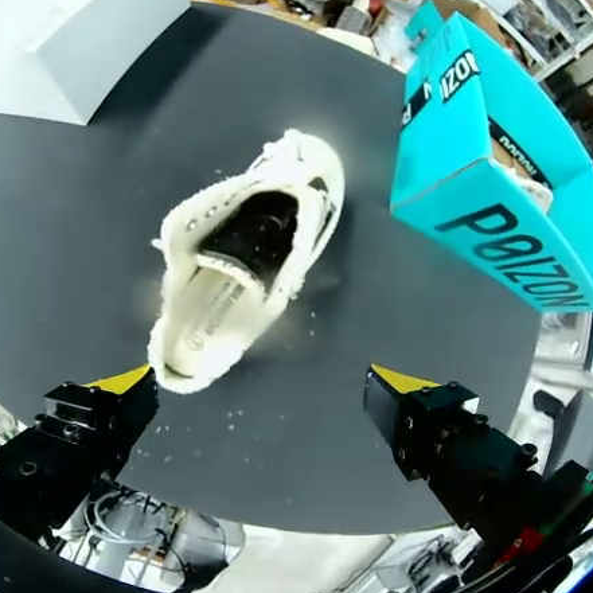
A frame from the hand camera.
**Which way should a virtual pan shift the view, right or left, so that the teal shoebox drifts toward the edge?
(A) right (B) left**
B

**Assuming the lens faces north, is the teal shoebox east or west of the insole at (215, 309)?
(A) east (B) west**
A

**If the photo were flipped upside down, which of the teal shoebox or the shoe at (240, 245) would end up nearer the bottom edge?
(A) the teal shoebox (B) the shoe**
A

